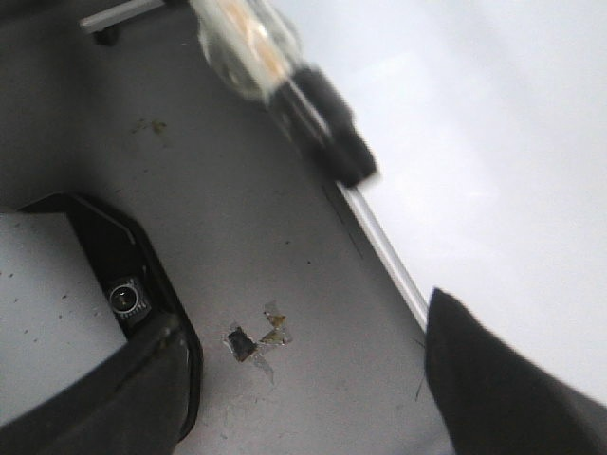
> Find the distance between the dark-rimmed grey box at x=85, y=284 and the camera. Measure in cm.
About 71.7 centimetres
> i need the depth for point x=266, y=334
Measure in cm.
About 93.7 centimetres
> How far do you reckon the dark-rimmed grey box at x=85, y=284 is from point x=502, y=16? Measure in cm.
About 66.9 centimetres
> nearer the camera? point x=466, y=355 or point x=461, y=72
Point x=466, y=355
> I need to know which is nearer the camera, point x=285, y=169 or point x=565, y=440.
Point x=565, y=440
